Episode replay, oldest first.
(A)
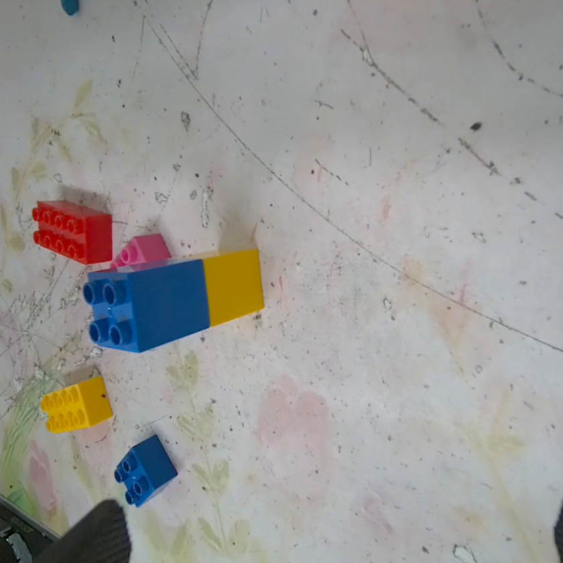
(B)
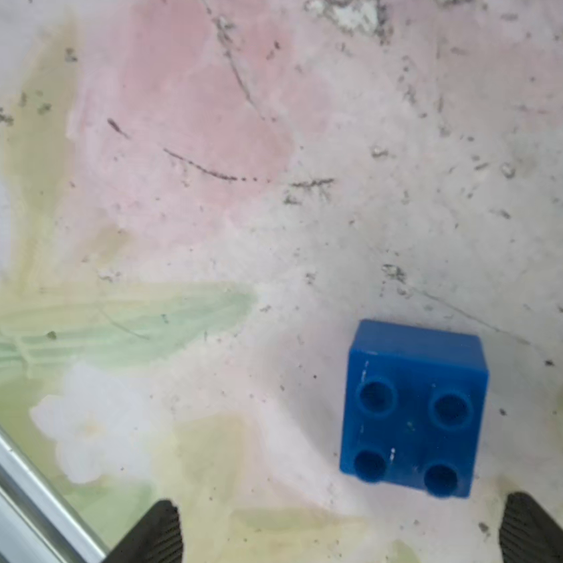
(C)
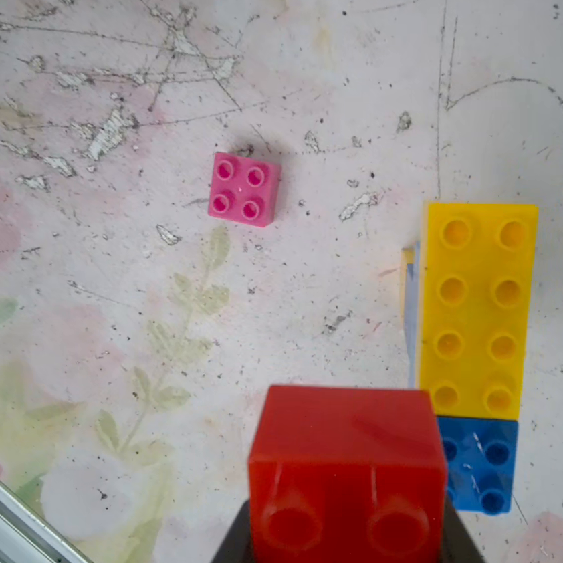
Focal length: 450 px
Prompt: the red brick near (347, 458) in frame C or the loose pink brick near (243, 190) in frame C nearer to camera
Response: The red brick, I think.

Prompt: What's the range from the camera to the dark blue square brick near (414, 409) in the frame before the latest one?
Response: The camera is 10.2 cm from the dark blue square brick near (414, 409) in the frame before the latest one.

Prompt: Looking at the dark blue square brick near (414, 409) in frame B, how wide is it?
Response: That'd be about 3.1 cm.

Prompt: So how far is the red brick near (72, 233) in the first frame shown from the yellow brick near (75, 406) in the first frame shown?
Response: Looks like 12.9 cm.

